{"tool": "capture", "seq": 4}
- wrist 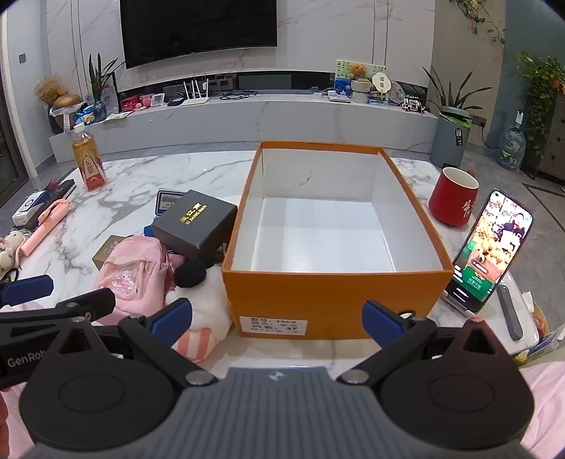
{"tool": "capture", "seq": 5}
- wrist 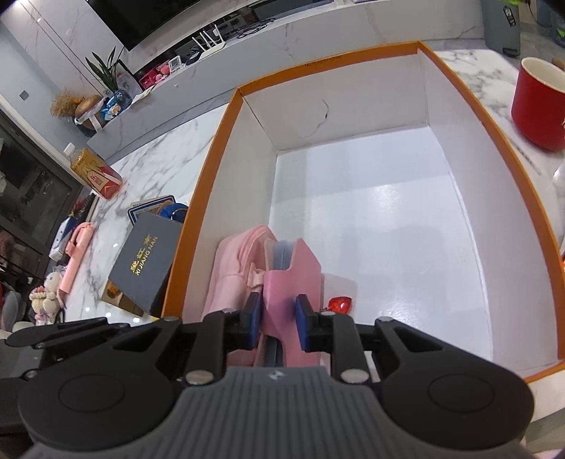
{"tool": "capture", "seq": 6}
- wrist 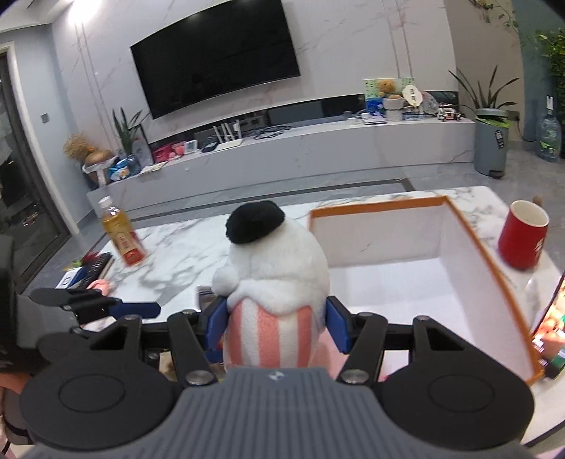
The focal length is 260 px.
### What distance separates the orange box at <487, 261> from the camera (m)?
0.221 m.

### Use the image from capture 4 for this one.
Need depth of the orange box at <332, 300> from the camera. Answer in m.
0.228 m.

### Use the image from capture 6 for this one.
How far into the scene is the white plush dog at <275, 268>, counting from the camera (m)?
0.115 m.

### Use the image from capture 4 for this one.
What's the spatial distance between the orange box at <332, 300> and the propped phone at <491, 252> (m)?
0.220 m.

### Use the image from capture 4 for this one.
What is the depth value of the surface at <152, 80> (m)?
1.664 m.

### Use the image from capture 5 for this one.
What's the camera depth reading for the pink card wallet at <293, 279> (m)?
0.156 m.

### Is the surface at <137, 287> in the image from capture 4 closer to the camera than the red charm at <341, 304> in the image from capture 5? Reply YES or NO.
NO.

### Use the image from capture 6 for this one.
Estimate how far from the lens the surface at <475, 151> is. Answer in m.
1.346 m.

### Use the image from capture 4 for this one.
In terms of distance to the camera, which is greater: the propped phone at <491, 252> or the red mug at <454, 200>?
The red mug.

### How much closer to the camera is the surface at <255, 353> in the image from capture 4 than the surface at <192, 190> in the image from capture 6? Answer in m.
1.666 m.

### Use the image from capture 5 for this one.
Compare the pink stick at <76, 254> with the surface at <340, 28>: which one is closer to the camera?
The pink stick at <76, 254>.

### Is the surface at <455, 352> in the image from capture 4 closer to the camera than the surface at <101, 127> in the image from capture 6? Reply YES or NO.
YES.

